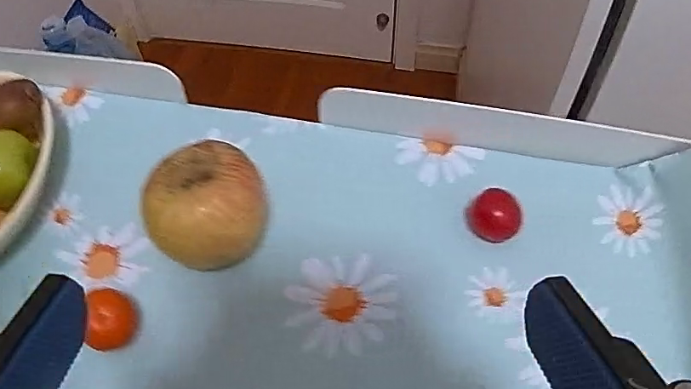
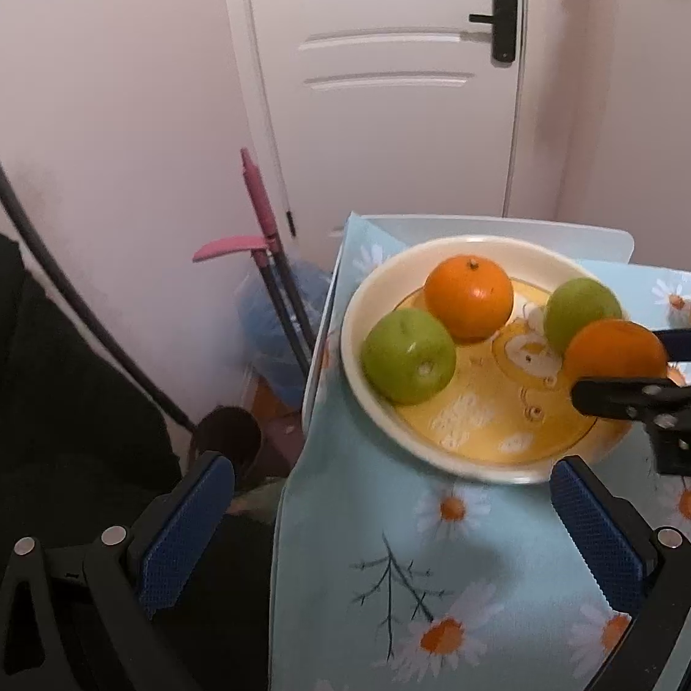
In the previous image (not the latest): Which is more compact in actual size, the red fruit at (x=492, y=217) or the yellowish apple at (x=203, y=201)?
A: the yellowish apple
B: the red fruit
B
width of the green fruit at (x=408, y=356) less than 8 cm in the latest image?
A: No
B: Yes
B
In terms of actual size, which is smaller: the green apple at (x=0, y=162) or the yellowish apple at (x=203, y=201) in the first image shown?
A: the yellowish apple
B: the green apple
B
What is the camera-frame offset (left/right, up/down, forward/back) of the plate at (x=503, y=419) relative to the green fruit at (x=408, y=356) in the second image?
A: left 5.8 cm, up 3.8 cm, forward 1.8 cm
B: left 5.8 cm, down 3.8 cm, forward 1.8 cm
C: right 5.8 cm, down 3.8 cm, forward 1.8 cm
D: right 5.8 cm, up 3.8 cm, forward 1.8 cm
C
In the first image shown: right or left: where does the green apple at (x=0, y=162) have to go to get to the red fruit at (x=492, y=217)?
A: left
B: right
B
